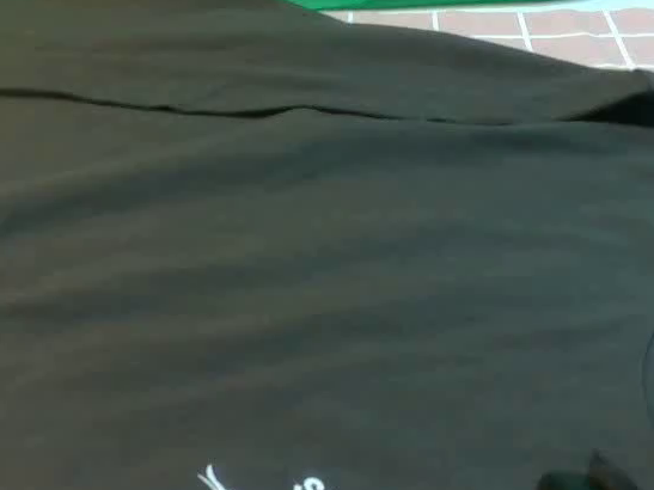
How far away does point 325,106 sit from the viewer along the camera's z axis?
535mm

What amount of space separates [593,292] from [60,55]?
32.8 cm

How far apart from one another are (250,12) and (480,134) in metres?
0.186

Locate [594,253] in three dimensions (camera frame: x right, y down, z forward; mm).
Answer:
(106, 4, 435)

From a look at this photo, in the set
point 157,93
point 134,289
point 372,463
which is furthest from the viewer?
point 157,93

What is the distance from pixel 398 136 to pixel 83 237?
0.153 metres

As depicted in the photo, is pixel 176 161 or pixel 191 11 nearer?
pixel 176 161

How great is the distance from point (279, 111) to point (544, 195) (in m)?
0.140

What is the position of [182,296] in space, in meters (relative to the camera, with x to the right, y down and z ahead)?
(-0.055, 0.020, 0.409)

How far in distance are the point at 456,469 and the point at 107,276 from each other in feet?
0.530

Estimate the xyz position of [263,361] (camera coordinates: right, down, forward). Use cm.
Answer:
(-2.2, 4.1, 37.7)

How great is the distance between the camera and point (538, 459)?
0.338 m

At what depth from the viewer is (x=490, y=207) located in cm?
46.4

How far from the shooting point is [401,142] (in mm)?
500

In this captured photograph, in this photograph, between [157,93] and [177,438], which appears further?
[157,93]

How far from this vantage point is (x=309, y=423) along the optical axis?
0.351 m

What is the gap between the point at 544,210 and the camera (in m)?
0.463

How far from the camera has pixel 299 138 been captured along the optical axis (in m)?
0.501

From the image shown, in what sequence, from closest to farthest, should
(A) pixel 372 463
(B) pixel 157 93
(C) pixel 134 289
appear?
(A) pixel 372 463 → (C) pixel 134 289 → (B) pixel 157 93

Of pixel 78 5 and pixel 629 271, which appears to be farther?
pixel 78 5

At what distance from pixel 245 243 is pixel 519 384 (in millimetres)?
131

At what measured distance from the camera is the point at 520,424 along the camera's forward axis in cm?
35.1

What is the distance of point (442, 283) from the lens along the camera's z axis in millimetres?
417
